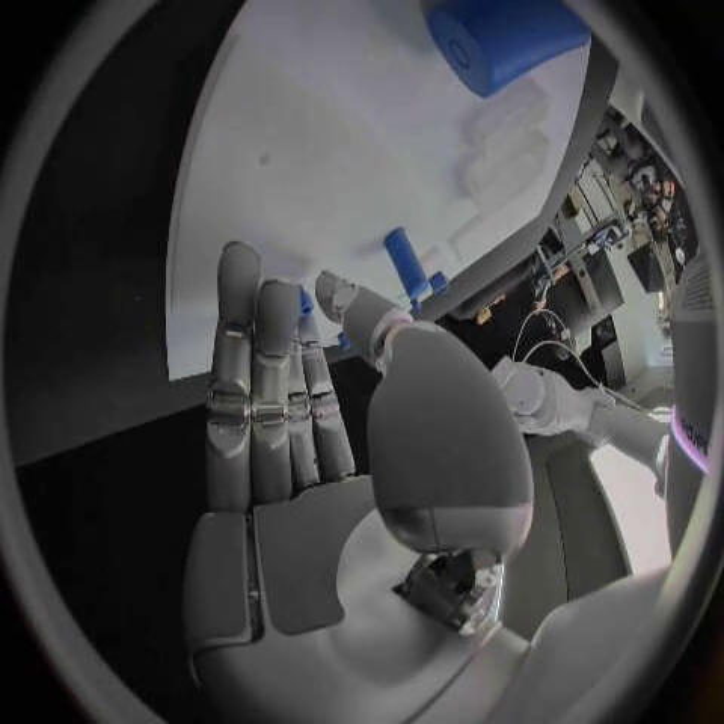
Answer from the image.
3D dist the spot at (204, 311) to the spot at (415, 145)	14.5 centimetres
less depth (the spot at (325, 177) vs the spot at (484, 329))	the spot at (325, 177)
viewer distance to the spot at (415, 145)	7.8 centimetres
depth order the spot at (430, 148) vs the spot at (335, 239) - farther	the spot at (335, 239)
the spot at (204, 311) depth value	10.8 centimetres
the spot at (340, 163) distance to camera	7.3 centimetres
